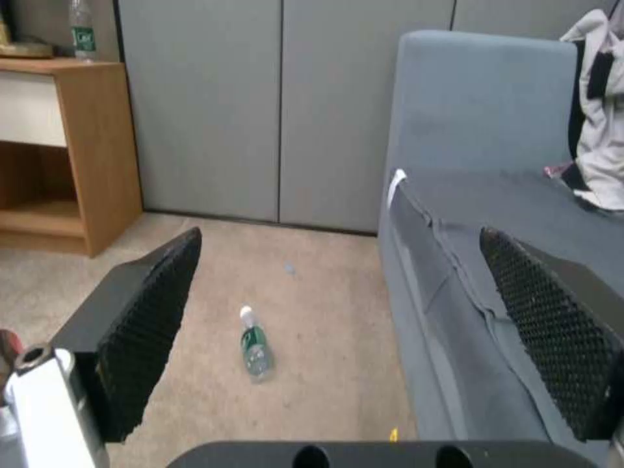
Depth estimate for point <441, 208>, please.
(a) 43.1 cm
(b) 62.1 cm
b
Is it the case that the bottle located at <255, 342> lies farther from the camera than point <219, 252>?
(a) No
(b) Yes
a
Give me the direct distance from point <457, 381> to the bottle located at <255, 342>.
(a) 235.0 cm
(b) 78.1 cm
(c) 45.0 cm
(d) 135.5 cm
c
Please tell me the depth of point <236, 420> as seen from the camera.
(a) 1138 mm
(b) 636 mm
b
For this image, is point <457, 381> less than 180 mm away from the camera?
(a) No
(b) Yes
a
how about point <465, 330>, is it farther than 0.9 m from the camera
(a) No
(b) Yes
a
